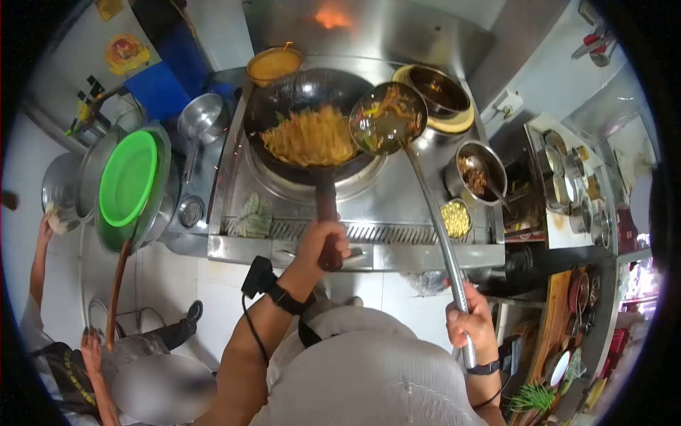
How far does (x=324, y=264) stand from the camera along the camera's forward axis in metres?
0.332

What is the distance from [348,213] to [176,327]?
1.316 metres

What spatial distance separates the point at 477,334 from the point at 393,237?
0.367 m

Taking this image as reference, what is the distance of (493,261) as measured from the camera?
526mm

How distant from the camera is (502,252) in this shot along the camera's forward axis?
531 mm

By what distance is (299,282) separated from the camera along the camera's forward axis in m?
0.327

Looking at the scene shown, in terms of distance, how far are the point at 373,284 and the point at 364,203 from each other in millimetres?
801

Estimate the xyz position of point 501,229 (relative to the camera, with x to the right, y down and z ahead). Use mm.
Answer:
(540, 34, 549)

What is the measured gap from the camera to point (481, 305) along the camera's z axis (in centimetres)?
23.8

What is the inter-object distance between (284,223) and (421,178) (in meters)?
0.377

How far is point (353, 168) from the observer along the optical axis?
0.553 meters

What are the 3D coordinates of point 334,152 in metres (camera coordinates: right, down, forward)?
(0.003, -0.147, 0.470)

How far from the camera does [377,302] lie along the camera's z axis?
1.210m

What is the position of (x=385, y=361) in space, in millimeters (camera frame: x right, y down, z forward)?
(59, 163, 206)

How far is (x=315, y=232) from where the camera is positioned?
336 millimetres

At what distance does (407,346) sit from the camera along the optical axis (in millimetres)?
234
